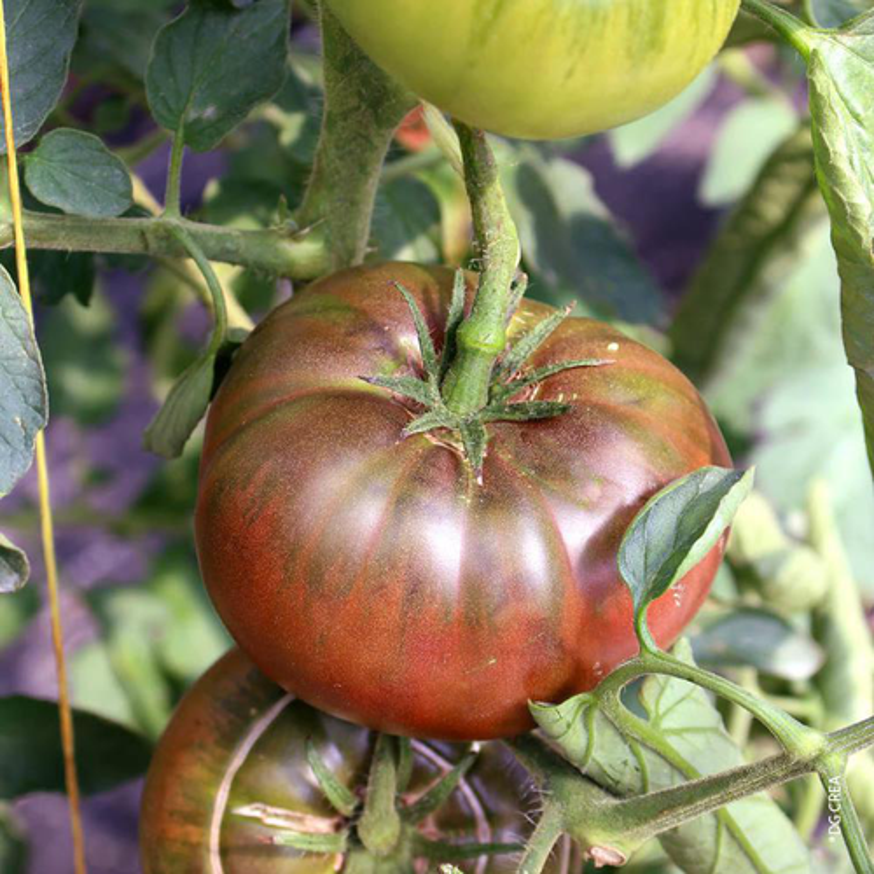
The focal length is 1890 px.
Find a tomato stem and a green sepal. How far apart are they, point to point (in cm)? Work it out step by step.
Tomato stem: at (492, 280), depth ≈ 35.4 cm
Green sepal: at (422, 336), depth ≈ 35.8 cm
Gap in the image plane ≈ 1.7 cm
Depth gap = 35.8 - 35.4 = 0.4 cm
Total distance = sqrt(gap in the image plane^2 + depth gap^2) = sqrt(1.7^2 + 0.4^2) = 1.7 cm
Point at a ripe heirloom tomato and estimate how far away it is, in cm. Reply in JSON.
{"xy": [422, 527], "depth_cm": 34.6}
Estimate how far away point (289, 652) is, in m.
0.357
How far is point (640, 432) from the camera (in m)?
0.365
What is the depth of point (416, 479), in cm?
35.0
